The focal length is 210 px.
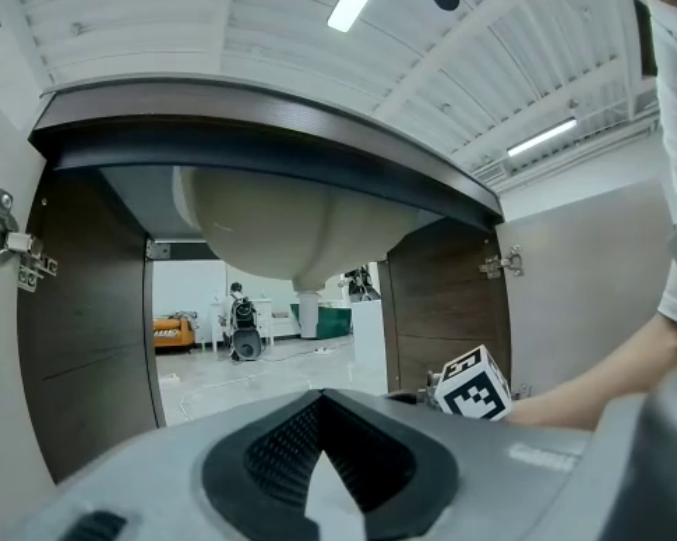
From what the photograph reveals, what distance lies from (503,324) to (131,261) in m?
0.821

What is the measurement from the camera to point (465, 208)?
1.174ft

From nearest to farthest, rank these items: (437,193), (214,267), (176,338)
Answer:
(437,193) → (176,338) → (214,267)

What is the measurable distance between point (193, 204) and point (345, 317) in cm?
383.8

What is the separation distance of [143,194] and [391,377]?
3.076 ft

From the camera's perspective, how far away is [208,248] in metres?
0.506

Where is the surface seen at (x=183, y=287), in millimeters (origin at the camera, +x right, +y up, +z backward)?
(-2765, -271, -3191)

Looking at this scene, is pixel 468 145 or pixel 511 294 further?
pixel 468 145

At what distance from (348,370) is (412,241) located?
150.1 cm

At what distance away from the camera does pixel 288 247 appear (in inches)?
13.07

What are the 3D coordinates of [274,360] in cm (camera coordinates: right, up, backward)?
(-72.9, -103.7, -221.6)

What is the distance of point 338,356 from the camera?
2353 mm

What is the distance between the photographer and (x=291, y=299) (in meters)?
4.258

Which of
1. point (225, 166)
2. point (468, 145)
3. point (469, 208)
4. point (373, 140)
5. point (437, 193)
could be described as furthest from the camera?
point (468, 145)

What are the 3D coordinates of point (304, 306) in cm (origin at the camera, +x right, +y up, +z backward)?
(-6.8, -7.2, -42.1)

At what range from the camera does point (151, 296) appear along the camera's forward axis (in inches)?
16.31

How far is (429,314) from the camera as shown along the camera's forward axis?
2.039 feet

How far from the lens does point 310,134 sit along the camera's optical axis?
191 millimetres

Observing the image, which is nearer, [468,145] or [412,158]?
[412,158]

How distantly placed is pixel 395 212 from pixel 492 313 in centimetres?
33.9

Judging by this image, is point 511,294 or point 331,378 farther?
point 331,378

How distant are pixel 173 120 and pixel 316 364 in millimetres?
2190

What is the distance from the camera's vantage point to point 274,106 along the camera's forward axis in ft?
0.584
